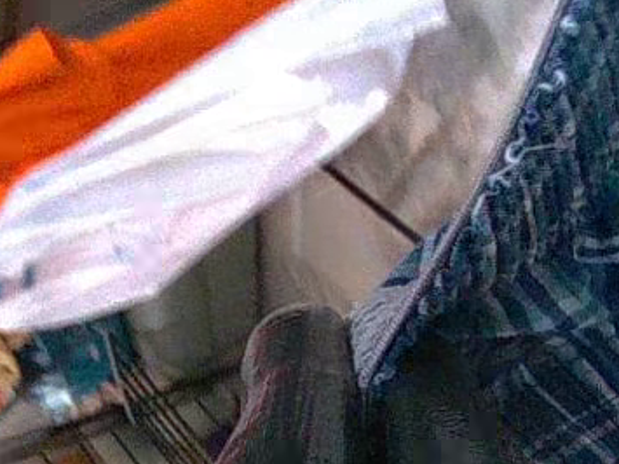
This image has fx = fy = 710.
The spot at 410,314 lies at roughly eight centimetres from the camera.
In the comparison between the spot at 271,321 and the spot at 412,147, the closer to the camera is the spot at 271,321.
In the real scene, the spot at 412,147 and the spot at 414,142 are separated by one centimetre, point to point.
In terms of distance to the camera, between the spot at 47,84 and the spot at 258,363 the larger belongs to the spot at 47,84.
